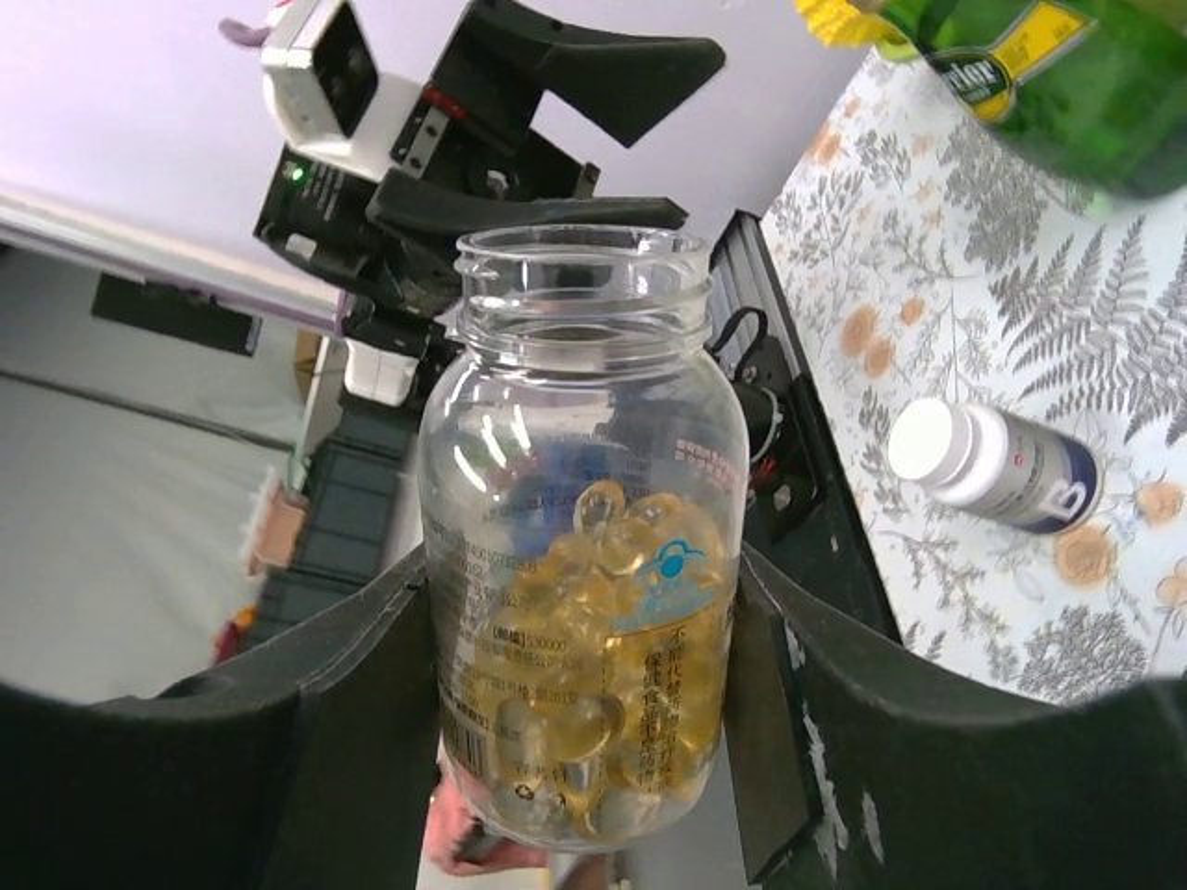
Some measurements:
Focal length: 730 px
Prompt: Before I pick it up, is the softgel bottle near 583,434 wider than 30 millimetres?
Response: yep

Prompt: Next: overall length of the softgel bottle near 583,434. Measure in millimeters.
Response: 94 millimetres

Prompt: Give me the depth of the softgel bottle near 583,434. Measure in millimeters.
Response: 96 millimetres

